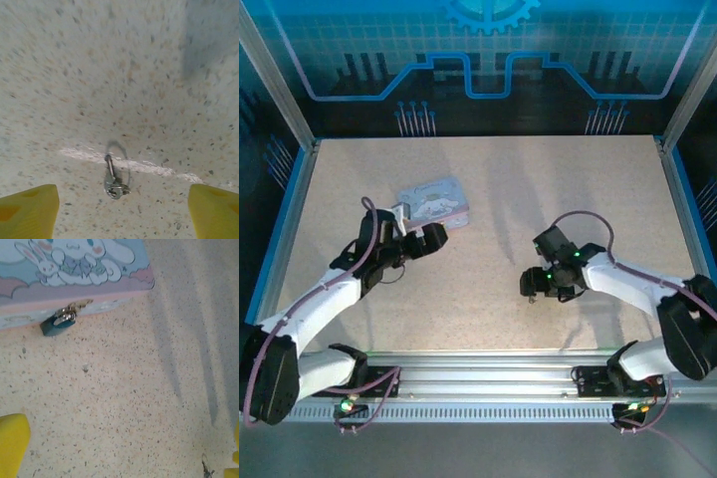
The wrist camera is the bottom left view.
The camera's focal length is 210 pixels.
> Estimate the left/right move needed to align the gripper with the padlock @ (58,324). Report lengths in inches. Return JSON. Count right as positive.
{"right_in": -2.6}
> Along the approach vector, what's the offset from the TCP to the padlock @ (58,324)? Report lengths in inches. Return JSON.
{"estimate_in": 4.3}
